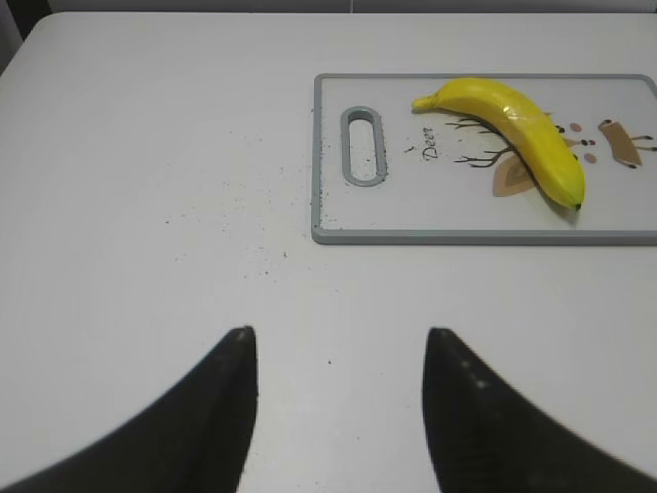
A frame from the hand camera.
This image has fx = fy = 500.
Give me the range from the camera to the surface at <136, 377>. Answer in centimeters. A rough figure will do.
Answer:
about 34 centimeters
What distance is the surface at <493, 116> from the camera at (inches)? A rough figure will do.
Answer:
about 19 inches
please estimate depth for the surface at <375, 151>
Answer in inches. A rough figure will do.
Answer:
about 19 inches
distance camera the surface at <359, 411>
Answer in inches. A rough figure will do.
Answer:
about 13 inches
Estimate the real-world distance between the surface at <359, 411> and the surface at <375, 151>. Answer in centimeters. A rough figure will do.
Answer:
about 24 centimeters
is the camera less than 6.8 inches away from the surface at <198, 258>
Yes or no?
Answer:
no
